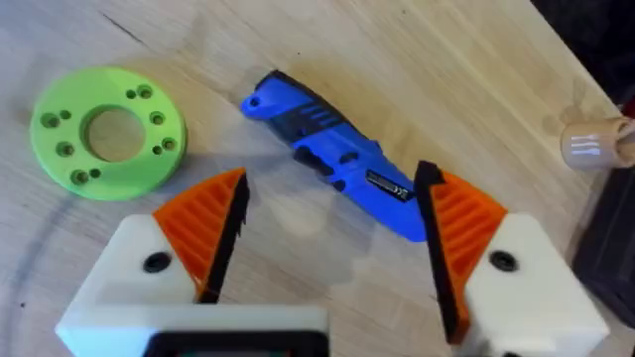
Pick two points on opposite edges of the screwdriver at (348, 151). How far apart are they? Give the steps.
Physical size ≈ 4.7 cm
Endpoints: (325, 179), (362, 135)
Size in pixels = √((362 − 325)² + (179 − 135)²) = 57 px
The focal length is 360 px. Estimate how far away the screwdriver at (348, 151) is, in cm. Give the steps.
Depth = focal length × physical size ÷ size in pixels = 360 × 4.7 ÷ 57 = 29.7 cm
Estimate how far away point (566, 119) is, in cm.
46.8
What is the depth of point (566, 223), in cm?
45.6
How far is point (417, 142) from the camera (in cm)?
36.8
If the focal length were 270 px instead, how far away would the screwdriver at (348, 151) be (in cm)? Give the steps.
Depth = focal length × physical size ÷ size in pixels = 270 × 4.7 ÷ 57 = 22.3 cm
